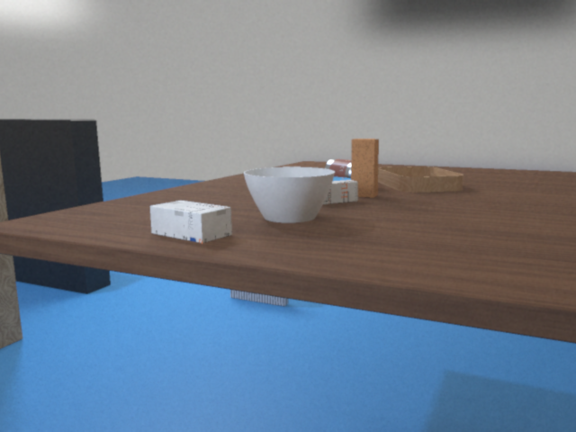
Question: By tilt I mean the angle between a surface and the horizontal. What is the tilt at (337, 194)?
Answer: 90 degrees

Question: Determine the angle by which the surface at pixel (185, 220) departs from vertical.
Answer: 0 degrees

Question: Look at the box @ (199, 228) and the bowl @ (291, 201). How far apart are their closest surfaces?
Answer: 7.1 centimetres

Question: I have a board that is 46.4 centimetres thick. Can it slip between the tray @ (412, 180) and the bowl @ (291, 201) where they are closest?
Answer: No

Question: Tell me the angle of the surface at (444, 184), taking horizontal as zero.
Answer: 90 degrees

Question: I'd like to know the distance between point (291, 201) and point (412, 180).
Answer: 37.6 centimetres

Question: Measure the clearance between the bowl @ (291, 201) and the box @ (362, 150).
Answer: 15.4 centimetres

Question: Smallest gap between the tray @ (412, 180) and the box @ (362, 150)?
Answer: 7.4 centimetres

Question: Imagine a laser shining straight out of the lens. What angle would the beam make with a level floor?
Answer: 11 degrees

